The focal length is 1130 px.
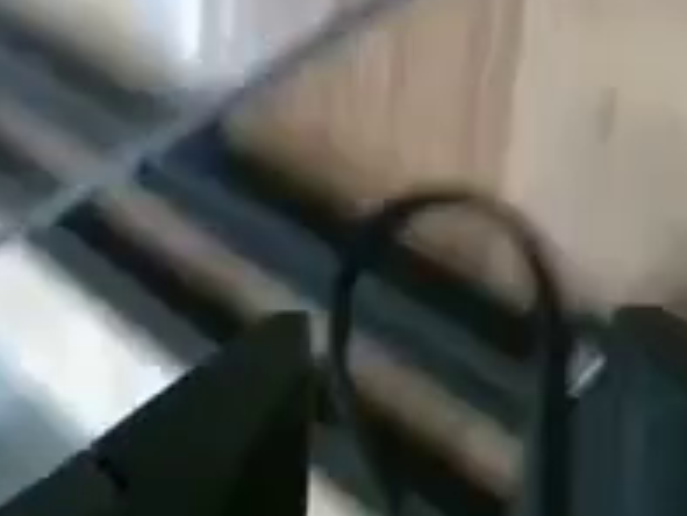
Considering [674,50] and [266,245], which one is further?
[266,245]

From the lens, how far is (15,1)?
37.3 centimetres

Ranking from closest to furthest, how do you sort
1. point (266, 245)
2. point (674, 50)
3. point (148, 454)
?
point (148, 454) → point (674, 50) → point (266, 245)

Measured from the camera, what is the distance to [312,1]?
264mm

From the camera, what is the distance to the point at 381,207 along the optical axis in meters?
0.28

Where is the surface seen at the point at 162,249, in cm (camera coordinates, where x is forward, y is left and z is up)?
(34.9, 5.5, 0.3)

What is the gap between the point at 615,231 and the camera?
0.738ft

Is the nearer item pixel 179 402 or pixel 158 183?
pixel 179 402

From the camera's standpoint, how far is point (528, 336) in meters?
0.24

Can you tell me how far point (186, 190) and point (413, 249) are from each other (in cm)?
7.5

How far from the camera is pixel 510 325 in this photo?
249 mm

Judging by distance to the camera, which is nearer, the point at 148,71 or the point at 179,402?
the point at 179,402

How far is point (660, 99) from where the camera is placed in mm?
205

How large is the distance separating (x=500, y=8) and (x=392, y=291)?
7.3cm

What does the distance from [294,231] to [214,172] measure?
37 mm

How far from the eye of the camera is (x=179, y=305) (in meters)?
0.35

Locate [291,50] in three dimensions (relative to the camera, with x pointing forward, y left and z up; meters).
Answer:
(0.277, 0.013, 0.051)

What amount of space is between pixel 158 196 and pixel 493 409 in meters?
0.13

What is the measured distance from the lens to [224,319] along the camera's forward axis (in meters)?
0.34

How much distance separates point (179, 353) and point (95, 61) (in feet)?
0.31

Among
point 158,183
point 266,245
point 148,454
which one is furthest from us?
point 158,183

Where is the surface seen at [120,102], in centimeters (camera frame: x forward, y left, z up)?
(33.6, 6.6, 4.7)
